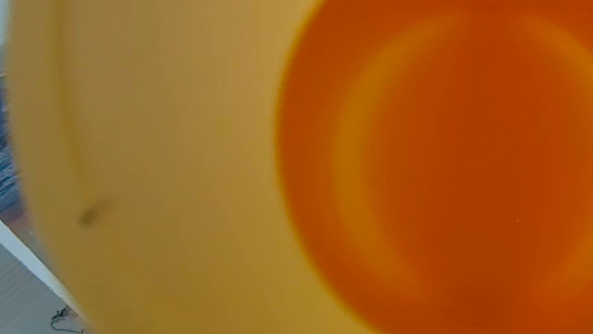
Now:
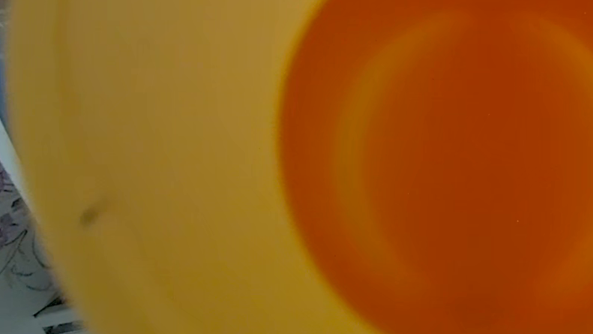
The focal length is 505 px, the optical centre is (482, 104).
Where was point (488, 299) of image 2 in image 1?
moved
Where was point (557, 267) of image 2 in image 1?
moved
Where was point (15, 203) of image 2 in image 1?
out of view
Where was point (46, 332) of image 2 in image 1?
out of view
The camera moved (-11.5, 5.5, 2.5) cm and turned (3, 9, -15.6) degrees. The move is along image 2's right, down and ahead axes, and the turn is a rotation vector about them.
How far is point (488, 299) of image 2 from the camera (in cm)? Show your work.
Match in image 1: it moved, so can't triangulate
Depth by eye: about 17.3 cm
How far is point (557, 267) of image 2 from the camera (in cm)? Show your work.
Match in image 1: it moved, so can't triangulate
Depth by eye: about 17.5 cm
